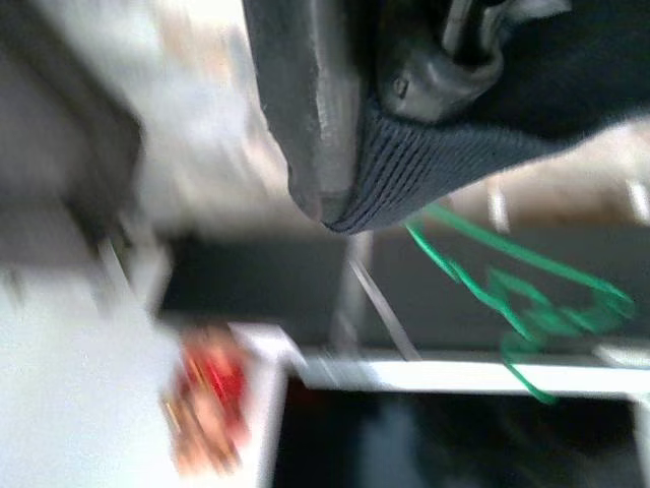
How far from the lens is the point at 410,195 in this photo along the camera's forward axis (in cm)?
8.2

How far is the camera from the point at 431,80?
3.04 inches

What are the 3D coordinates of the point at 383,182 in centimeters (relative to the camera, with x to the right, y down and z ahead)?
(1.1, -1.3, 8.3)

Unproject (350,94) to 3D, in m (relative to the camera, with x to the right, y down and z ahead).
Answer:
(0.005, -0.031, 0.081)

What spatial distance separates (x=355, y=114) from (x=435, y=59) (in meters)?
0.018

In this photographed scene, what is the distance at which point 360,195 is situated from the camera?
0.084 m

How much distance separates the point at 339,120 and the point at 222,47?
1109 millimetres

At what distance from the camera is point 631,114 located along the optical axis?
8.1 centimetres

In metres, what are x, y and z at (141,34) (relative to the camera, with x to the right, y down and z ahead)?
(-0.477, -0.554, 1.049)

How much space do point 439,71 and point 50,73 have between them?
1.134 metres

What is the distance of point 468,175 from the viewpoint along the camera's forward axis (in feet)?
0.261

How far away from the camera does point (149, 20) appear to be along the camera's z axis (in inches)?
40.00

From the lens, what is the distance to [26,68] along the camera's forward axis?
2.888ft

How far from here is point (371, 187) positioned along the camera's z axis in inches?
3.29

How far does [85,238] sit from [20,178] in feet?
0.623

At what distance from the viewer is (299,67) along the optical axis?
83 mm

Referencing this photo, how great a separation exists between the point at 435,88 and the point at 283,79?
33 mm

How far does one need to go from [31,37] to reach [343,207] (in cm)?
114.8
